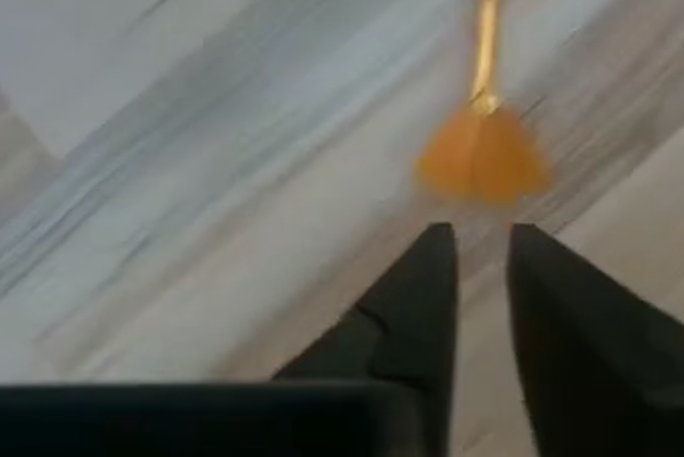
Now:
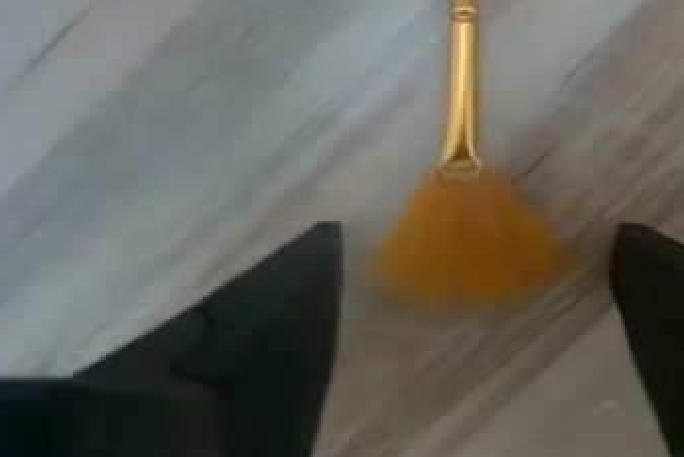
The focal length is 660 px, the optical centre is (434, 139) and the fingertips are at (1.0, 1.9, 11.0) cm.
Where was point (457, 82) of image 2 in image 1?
[482, 42]
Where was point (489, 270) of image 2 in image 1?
[499, 179]
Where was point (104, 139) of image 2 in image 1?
[210, 67]
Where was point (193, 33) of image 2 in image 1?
out of view
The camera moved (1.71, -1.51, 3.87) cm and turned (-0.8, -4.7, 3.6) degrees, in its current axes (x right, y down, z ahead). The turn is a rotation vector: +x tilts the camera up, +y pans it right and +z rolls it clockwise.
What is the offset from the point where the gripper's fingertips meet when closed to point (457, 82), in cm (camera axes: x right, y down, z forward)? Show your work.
Match in image 1: (482, 42)
Lens distortion: small
Corrected for the turn = (482, 42) rotated by (0.8, 4.7, -3.6) degrees = (530, 27)
Parallax in x = 530 - 457 = 73 px
Pixels from centre = 530 - 434 = 96 px
Depth = (focal length * move right - pixels from centre * move ahead) / parallax = (660 * 1.71 - 96 * 3.87) / 73 = (1128.6 - 371.52) / 73 = 757.08 / 73 = 10.4 cm
Right of the camera = (x - centre x) * depth / focal length = (457 - 434) * 10.4 / 660 = 0.4 cm
Down from the camera = (y - centre y) * depth / focal length = (82 - 139) * 10.4 / 660 = -0.9 cm
Offset = (right, down, depth) - fingertips = (0.4, -0.9, 10.4) - (1.0, 1.9, 11.0) = (-0.6, -2.8, -0.6) cm
Between the fingers? no
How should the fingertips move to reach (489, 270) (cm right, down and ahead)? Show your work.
Match in image 1: (499, 179)
Lens distortion: small
Corrected for the turn = (499, 179) rotated by (0.8, 4.7, -3.6) degrees = (556, 164)
Parallax in y = 164 - 270 = -106 px
Pixels from centre = 164 - 139 = 25 px
Depth = (focal length * move down - pixels from centre * move ahead) / parallax = (660 * (-1.51) - 25 * 3.87) / (-106) = (-996.6 - 96.75) / (-106) = -1093.35 / (-106) = 10.3 cm
Right of the camera = (x - centre x) * depth / focal length = (489 - 434) * 10.3 / 660 = 0.9 cm
Down from the camera = (y - centre y) * depth / focal length = (270 - 139) * 10.3 / 660 = 2.0 cm
Offset = (right, down, depth) - fingertips = (0.9, 2.0, 10.3) - (1.0, 1.9, 11.0) = (-0.1, 0.1, -0.7) cm
Between the fingers? yes
